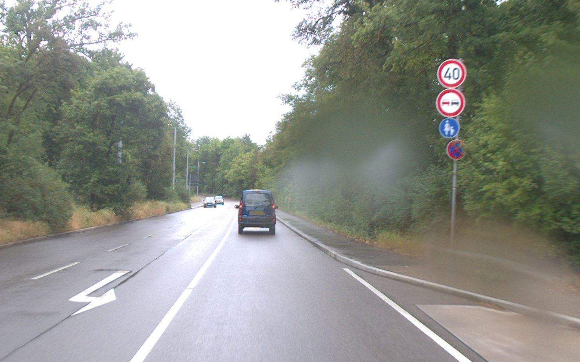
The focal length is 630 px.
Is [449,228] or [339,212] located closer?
[449,228]

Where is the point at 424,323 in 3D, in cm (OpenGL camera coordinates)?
(167, -169, -787)

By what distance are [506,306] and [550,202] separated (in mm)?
2984

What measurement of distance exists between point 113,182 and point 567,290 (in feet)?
92.6

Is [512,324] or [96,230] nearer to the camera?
[512,324]

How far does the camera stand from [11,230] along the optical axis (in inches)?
762

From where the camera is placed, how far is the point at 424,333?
7.34 m

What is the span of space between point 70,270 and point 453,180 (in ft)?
30.5

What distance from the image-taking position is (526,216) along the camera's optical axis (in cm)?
1129

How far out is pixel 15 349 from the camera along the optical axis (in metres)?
6.31

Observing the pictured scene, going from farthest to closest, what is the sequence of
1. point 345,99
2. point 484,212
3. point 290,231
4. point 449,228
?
1. point 290,231
2. point 345,99
3. point 449,228
4. point 484,212

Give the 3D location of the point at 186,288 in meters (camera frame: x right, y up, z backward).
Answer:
(-1.75, -1.74, -10.70)

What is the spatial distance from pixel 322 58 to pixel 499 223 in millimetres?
14771

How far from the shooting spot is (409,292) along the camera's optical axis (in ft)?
34.7

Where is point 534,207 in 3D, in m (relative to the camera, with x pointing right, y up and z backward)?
(4.41, -0.45, -11.47)

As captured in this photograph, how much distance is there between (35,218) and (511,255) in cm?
1665

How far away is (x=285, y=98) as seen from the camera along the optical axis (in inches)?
1858

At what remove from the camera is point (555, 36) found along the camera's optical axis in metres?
14.6

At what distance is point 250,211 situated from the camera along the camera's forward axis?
26.2m

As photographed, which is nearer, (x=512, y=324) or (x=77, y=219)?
(x=512, y=324)

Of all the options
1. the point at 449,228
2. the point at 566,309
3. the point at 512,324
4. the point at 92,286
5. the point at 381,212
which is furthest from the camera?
the point at 381,212

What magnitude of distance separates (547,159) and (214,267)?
23.4ft

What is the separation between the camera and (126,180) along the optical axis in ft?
112
